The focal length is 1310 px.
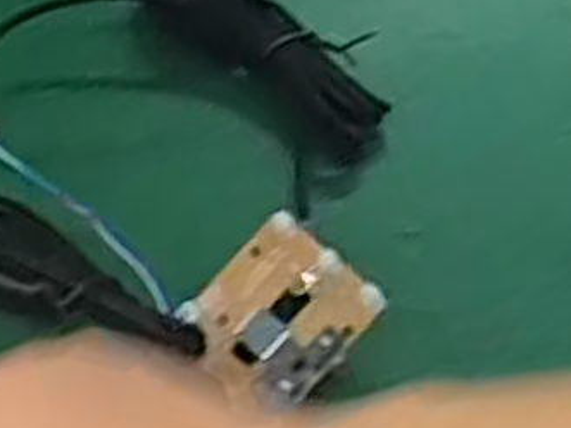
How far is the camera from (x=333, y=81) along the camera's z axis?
17.33 inches

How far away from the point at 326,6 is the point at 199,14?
0.170ft

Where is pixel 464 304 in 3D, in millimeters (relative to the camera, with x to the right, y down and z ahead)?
(55, 28, 410)

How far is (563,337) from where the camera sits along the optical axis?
1.336 feet

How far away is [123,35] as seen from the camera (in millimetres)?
451

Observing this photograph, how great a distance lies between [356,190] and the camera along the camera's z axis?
1.426 feet

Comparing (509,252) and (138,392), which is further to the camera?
(509,252)

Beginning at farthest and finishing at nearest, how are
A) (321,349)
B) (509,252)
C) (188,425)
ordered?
(509,252) > (321,349) > (188,425)

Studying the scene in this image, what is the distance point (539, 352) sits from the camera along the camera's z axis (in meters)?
0.406

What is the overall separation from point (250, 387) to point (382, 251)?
70 millimetres

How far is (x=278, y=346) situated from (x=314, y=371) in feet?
0.047

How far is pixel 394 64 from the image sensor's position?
458 millimetres

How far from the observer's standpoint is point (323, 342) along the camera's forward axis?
379mm

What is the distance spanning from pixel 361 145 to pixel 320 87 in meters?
0.024

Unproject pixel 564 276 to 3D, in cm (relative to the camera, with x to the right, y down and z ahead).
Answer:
(8.8, 2.0, 42.0)

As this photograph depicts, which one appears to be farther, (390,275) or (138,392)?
(390,275)

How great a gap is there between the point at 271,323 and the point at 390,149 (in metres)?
0.083

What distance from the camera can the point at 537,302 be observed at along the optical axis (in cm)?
41.2

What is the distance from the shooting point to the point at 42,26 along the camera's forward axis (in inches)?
17.79

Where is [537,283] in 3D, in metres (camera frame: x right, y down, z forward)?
(0.079, 0.022, 0.416)

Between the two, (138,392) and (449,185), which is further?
(449,185)

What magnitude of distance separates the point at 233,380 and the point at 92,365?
0.369ft

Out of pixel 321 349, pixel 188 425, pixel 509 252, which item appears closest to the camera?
pixel 188 425
